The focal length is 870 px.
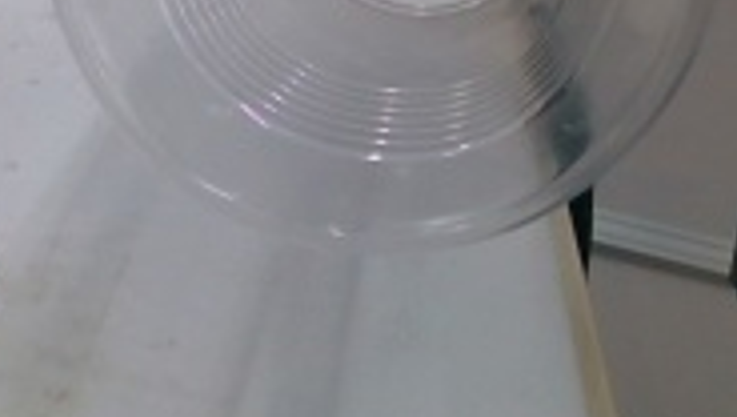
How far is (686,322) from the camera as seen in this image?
52.44 inches

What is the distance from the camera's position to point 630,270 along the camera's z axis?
55.66 inches

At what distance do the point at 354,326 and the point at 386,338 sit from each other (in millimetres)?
10

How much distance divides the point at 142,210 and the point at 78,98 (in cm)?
7.4

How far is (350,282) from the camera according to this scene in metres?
0.291

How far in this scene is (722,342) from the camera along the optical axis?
51.24 inches

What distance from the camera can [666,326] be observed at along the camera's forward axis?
132.3cm

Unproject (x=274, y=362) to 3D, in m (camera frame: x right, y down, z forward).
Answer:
(-0.028, 0.044, 0.257)

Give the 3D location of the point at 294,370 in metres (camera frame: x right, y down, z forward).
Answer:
(-0.022, 0.047, 0.257)

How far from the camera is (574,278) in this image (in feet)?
1.042

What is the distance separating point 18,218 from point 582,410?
0.610 ft

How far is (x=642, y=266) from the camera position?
143.0 centimetres

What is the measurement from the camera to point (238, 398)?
244mm

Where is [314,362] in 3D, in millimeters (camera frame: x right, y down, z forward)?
(-17, 45, 260)

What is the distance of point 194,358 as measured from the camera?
0.251 metres

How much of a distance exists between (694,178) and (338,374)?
4.987ft
